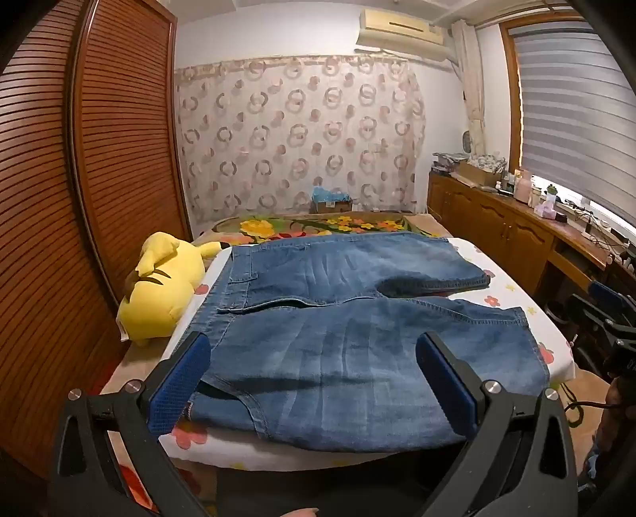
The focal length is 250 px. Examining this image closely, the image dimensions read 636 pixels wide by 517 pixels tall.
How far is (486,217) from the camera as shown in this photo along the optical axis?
53.61 inches

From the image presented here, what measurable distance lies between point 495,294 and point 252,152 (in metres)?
1.96

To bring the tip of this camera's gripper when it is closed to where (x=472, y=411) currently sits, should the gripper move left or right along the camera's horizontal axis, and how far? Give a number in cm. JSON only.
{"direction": "right", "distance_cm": 5.0}

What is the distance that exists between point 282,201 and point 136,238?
146.1cm

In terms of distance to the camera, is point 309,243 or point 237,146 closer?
point 309,243

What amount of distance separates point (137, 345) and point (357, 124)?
2089 mm

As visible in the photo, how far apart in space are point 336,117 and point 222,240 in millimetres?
1429

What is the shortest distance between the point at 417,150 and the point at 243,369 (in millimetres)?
2253

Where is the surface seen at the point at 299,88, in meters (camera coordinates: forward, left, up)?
(1.611, 0.095, 1.448)

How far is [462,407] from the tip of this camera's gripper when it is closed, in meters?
0.09

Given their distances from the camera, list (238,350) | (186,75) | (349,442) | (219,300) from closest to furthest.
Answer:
(349,442), (238,350), (219,300), (186,75)

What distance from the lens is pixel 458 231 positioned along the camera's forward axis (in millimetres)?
1700

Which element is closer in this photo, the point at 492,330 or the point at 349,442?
the point at 349,442

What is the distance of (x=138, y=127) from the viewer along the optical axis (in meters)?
0.68

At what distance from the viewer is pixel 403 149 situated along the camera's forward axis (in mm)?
1881

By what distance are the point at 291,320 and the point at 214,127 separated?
2.00 m

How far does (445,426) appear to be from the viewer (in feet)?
0.56

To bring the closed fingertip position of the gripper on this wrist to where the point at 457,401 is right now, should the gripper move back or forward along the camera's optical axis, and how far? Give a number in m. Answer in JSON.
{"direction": "back", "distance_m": 0.067}

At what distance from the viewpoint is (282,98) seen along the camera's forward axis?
164.0cm

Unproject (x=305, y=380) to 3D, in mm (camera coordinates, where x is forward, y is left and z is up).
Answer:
(232, 6, -116)

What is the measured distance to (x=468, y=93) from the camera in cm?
139.9

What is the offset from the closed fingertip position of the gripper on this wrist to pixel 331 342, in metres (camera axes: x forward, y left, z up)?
(0.140, -0.024, -0.051)

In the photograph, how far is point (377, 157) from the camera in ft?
6.33

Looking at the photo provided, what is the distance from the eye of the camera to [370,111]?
1.74 meters

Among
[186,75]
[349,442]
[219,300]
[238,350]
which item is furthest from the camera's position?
[186,75]

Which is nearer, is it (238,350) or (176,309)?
(238,350)

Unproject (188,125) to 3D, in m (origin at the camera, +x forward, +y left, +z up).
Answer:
(1.634, 1.031, 1.192)
